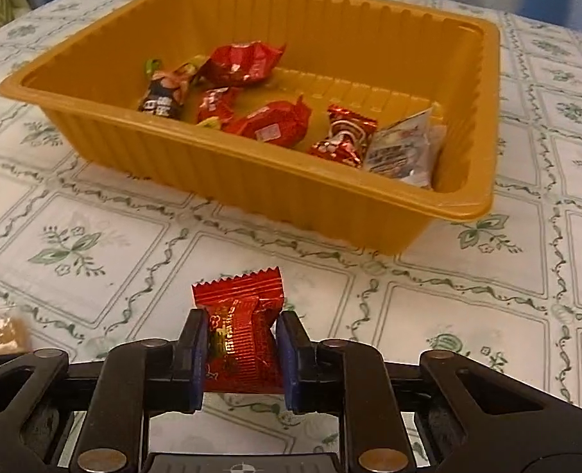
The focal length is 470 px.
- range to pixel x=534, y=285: 22 cm
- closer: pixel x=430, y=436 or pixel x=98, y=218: Pixel x=430, y=436
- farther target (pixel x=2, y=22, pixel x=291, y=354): Pixel x=2, y=22
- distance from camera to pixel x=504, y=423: 7 cm
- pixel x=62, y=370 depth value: 8 cm
